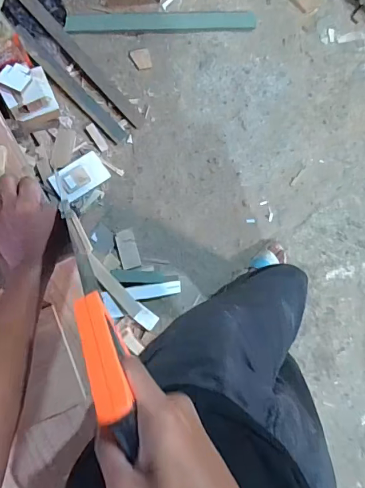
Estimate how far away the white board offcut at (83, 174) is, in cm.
127.2
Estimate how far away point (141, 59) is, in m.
1.360
